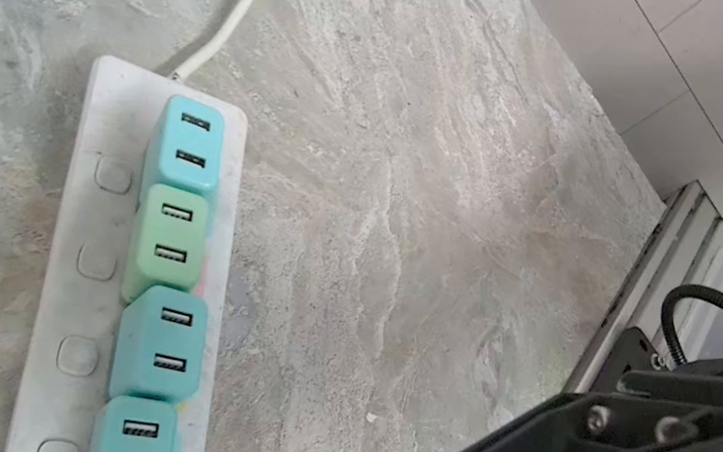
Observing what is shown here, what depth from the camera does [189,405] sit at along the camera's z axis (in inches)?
11.78

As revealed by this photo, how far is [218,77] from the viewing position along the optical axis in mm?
392

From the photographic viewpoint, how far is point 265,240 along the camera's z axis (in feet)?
1.208

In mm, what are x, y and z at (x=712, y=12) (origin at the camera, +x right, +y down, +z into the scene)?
(319, -177, 563)

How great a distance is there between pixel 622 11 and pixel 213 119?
0.468m

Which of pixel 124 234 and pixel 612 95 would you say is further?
pixel 612 95

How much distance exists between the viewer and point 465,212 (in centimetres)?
45.8

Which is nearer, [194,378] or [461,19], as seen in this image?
[194,378]

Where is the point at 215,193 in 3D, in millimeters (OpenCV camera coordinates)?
(-74, -13, 333)

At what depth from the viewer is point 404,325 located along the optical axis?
39.5 cm

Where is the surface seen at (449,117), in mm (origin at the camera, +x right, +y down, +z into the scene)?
(69, -74, 482)

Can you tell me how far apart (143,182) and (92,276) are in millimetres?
47

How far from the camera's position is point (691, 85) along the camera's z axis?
60.1 centimetres

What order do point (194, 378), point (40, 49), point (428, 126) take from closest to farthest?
1. point (194, 378)
2. point (40, 49)
3. point (428, 126)

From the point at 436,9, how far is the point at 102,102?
0.289 m

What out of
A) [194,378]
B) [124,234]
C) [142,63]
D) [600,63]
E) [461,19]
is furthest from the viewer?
[600,63]

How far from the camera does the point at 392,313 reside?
395mm

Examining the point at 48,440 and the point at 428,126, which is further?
the point at 428,126

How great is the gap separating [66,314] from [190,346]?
72mm

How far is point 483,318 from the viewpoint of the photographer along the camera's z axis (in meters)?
0.431

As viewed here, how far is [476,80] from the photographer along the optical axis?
513mm

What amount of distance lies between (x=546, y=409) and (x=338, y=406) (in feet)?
0.785

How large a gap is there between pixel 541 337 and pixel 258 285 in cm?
22.2
